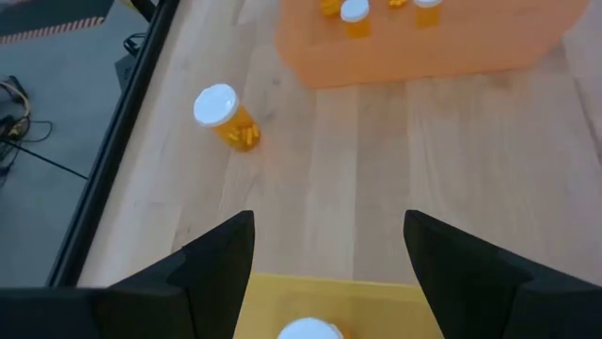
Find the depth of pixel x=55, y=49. Its depth is about 224.3 cm.
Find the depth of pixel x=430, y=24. Its depth is about 28.5 cm.
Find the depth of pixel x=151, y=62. Its depth is about 43.9 cm.
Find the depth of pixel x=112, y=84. Its depth is about 187.6 cm.
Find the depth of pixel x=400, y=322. Its depth is about 22.8 cm.
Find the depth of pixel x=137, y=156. Its depth is about 37.9 cm.
